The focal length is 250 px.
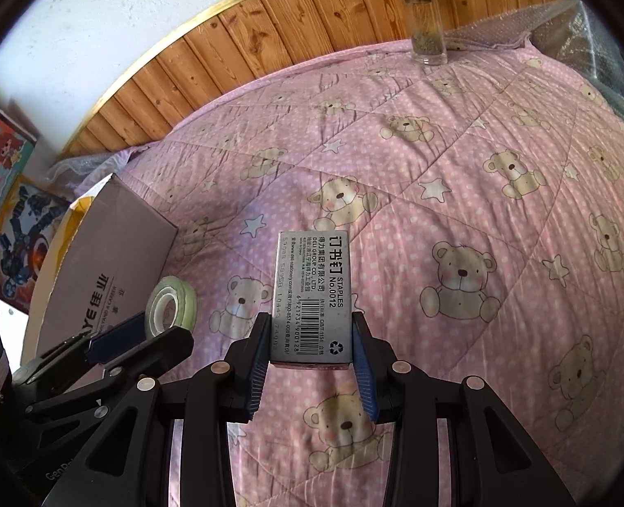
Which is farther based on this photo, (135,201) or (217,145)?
(217,145)

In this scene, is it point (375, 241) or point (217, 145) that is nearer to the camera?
point (375, 241)

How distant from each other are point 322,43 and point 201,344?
55.3 cm

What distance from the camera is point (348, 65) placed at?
38.4cm

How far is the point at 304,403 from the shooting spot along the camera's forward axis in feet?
0.493

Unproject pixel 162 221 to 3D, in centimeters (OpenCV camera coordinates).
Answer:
(-18.5, -4.0, 27.3)

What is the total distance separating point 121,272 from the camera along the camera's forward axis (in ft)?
0.709

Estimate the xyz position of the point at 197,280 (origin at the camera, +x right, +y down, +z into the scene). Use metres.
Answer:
(-0.117, 0.027, 0.241)

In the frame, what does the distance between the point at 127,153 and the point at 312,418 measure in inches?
31.79

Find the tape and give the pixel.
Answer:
[171, 307]

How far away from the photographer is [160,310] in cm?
14.5

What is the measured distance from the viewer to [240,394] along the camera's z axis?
6.8 centimetres

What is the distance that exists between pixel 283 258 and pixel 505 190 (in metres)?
0.196

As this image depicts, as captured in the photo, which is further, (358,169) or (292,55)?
(292,55)

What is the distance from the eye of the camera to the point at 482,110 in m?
0.219

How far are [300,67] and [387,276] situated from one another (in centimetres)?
48.0

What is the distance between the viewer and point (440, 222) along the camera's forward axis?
0.178 metres

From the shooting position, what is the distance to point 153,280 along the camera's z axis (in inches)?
10.22
